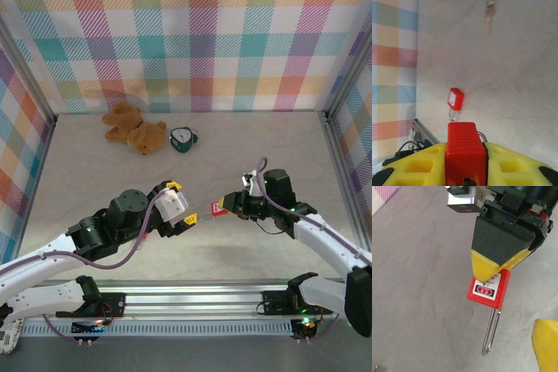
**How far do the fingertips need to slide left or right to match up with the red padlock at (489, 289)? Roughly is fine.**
right by 46 mm

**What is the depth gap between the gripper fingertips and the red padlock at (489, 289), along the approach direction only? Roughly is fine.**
127 mm

